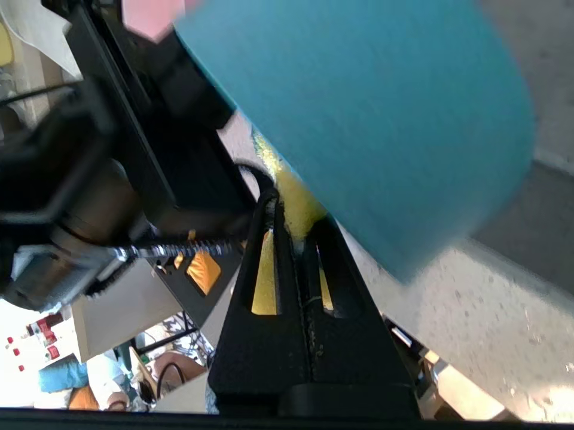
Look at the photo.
**Question:** What is the depth value of the spot at pixel (122, 110)?
**Answer:** 14.7 centimeters

**Question:** which is nearer, the spot at pixel (191, 279) or the spot at pixel (565, 186)
**Answer:** The spot at pixel (565, 186)

**Question:** Is the camera more than 28 centimeters away from the spot at pixel (120, 82)? Reply YES or NO.
**Answer:** NO

